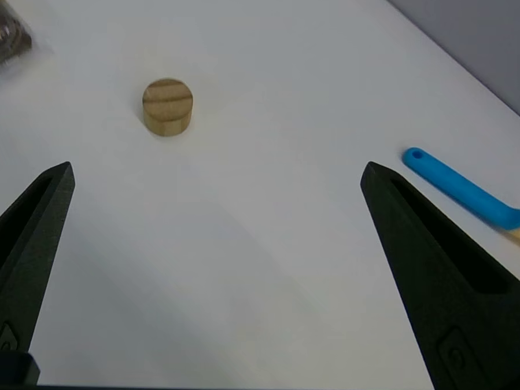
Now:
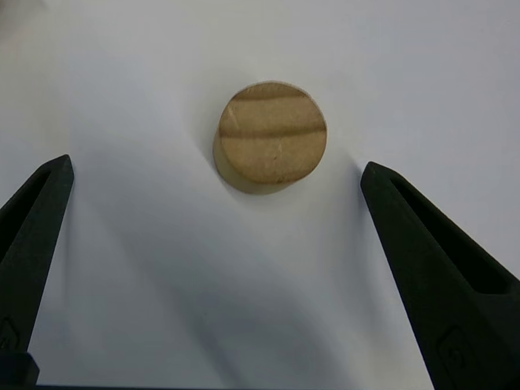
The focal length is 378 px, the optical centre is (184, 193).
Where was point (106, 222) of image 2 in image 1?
[91, 156]
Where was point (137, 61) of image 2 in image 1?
[105, 79]
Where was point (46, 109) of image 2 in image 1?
[58, 103]
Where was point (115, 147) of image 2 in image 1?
[95, 121]
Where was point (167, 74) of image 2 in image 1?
[121, 85]
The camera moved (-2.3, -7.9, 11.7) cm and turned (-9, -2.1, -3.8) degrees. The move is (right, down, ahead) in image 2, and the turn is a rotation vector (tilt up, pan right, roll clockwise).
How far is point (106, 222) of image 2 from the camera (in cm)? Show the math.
Same point in image 1: (91, 156)
Lens distortion: small
Without the rotation = (91, 156) rotated by (9, 2.1, 3.8) degrees = (108, 89)
Parallax in y = 89 - 222 = -133 px
Pixels from centre = 89 - 193 = -104 px
Depth = (focal length × move down - pixels from centre × move ahead) / parallax = (378 × (-7.9) - (-104) × 11.7) / (-133) = (-2986.2 - (-1216.8)) / (-133) = -1769.4 / (-133) = 13.3 cm
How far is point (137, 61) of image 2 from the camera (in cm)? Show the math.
Same point in image 1: (105, 79)
Lens distortion: small
Without the rotation = (105, 79) rotated by (9, 2.1, 3.8) degrees = (125, 7)
Parallax in y = 7 - 61 = -54 px
Pixels from centre = 7 - 193 = -186 px
Depth = (focal length × move down - pixels from centre × move ahead) / parallax = (378 × (-7.9) - (-186) × 11.7) / (-54) = (-2986.2 - (-2176.2)) / (-54) = -810 / (-54) = 15.0 cm
